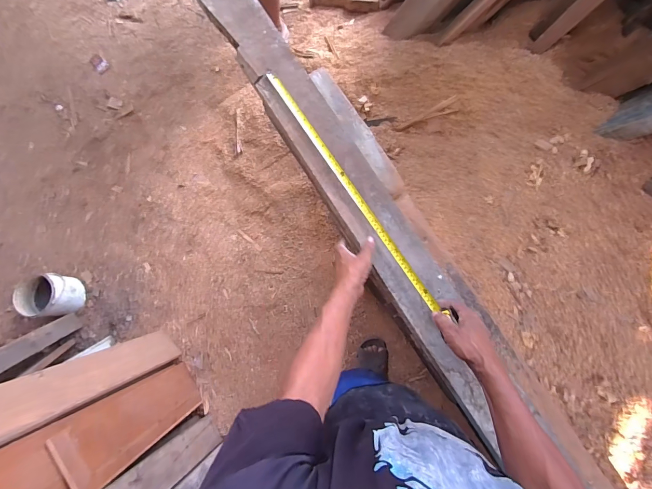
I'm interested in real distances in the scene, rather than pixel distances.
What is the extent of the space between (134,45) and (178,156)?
650 millimetres

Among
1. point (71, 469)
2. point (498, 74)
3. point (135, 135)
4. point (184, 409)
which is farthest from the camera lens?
point (135, 135)

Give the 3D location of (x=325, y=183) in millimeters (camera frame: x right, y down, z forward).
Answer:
(-1, -134, 736)

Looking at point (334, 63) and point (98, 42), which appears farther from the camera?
point (98, 42)

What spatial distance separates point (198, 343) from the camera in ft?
4.681

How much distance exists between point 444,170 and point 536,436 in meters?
0.858

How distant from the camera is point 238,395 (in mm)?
1384

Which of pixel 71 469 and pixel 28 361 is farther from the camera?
pixel 28 361

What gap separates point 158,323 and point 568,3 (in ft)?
5.856

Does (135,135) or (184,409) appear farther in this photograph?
(135,135)

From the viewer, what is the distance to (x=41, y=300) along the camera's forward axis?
55.52 inches

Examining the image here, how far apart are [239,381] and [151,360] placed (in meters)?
0.352

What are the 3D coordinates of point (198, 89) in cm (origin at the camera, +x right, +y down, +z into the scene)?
(-61.2, -74.7, 160.5)

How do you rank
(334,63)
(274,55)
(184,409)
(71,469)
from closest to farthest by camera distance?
(274,55) → (71,469) → (184,409) → (334,63)

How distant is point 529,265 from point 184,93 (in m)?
1.630

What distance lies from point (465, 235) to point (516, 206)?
185mm

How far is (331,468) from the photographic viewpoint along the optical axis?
27.6cm

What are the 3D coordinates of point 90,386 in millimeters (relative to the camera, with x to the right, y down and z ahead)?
(-716, 432, 1017)

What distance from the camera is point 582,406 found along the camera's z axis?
89.1 centimetres

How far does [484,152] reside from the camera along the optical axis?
1086 millimetres

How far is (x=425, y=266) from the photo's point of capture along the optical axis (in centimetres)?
71.6

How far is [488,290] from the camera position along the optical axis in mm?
927

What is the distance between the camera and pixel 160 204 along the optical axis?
1547 mm
